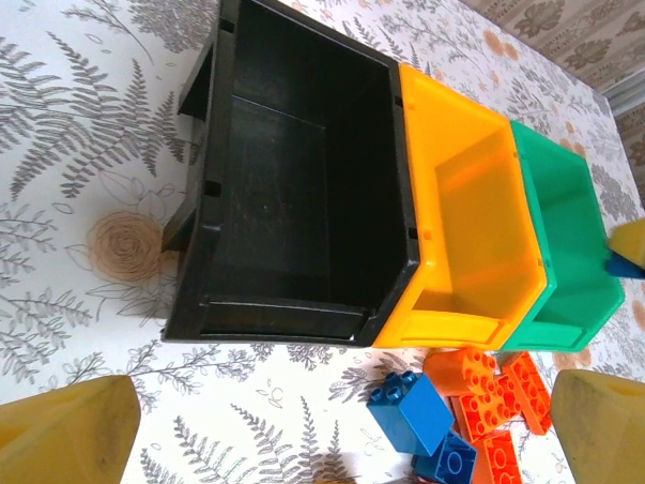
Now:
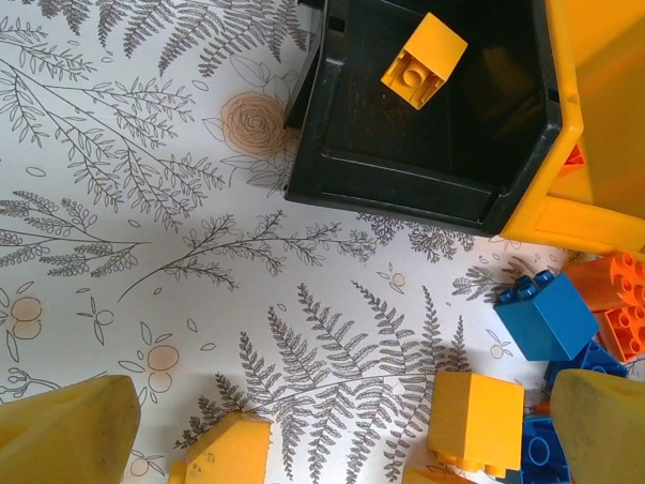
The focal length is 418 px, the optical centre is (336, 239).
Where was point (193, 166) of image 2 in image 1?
[53, 303]
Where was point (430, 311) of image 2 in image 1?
[308, 420]
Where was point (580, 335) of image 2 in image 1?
[437, 433]
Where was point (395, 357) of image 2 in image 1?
[274, 475]
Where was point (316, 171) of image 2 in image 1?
[190, 318]
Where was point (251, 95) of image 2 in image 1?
[123, 215]
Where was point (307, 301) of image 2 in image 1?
[184, 434]
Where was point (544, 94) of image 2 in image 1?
[405, 233]
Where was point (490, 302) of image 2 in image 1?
[363, 401]
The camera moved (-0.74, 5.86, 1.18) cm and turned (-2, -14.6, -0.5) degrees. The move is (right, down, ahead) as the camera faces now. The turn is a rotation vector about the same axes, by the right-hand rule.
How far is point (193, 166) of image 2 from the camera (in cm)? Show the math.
In image 1: (53, 303)
Lens distortion: small
With the camera's turn undone = (53, 303) rotated by (2, 14.6, 0.5) degrees = (188, 280)
Parallax in y = 280 - 166 = 114 px
Pixels from centre = 280 - 239 = 41 px
Depth = (focal length * move down - pixels from centre * move ahead) / parallax = (418 * 5.86 - 41 * 1.18) / 114 = (2449.48 - 48.38) / 114 = 2401.1 / 114 = 21.1 cm
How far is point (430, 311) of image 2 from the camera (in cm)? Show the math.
In image 1: (308, 420)
Lens distortion: small
With the camera's turn undone = (308, 420) rotated by (2, 14.6, 0.5) degrees = (414, 406)
Parallax in y = 406 - 311 = 95 px
Pixels from centre = 406 - 239 = 167 px
Depth = (focal length * move down - pixels from centre * move ahead) / parallax = (418 * 5.86 - 167 * 1.18) / 95 = (2449.48 - 197.06) / 95 = 2252.42 / 95 = 23.7 cm
